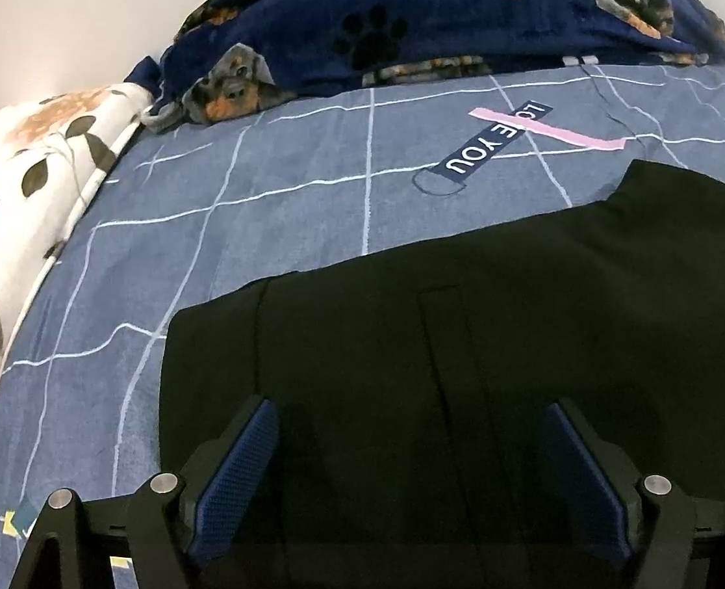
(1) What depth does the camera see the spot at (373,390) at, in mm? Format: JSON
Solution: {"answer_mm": 136}
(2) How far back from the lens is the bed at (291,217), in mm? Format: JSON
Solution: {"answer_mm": 265}
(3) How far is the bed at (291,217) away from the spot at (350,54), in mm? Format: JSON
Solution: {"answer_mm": 221}
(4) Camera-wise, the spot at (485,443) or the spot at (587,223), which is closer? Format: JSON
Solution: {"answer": "spot at (485,443)"}
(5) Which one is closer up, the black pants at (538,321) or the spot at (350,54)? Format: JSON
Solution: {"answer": "black pants at (538,321)"}
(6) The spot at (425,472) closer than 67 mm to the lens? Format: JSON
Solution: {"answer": false}
